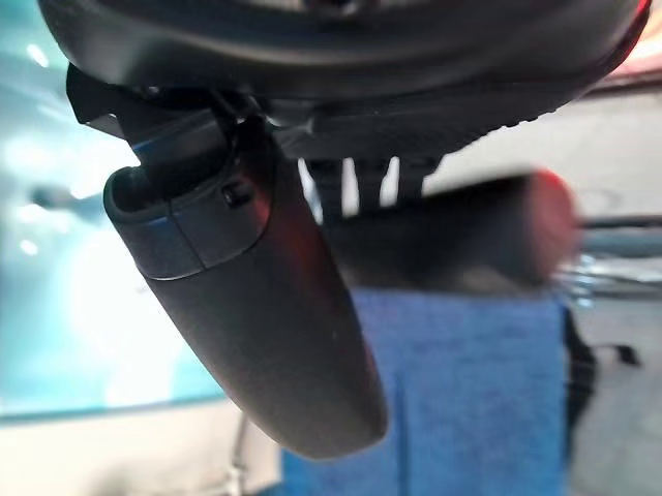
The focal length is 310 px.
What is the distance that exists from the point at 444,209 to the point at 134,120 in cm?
11.8

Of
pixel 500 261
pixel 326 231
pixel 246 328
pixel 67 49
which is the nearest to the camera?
pixel 67 49

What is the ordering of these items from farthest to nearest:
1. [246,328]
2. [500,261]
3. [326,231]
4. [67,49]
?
1. [326,231]
2. [500,261]
3. [246,328]
4. [67,49]

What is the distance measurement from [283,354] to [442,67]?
0.063 m

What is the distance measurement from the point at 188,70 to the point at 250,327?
0.155ft

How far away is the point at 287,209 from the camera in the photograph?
0.063m

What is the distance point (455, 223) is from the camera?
0.430ft

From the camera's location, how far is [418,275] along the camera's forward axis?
0.436 feet

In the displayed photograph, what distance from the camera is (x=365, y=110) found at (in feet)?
0.186

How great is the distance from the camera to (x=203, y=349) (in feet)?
0.230

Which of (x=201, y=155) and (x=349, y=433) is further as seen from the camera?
(x=349, y=433)

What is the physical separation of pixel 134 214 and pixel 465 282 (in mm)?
113

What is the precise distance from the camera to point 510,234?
0.122 m

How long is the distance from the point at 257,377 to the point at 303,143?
5.5cm

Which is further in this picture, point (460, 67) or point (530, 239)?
point (530, 239)

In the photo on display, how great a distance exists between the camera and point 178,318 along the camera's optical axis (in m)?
0.067

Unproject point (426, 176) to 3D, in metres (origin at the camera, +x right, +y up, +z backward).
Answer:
(0.044, 0.037, -0.142)

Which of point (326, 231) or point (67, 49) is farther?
point (326, 231)

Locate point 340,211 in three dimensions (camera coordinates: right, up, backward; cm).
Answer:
(0.6, 2.3, -15.4)

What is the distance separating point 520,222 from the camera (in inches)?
4.89

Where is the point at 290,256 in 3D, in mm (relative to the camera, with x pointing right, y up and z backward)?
(-8, 0, -64)

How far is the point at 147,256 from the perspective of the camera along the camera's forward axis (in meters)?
0.058
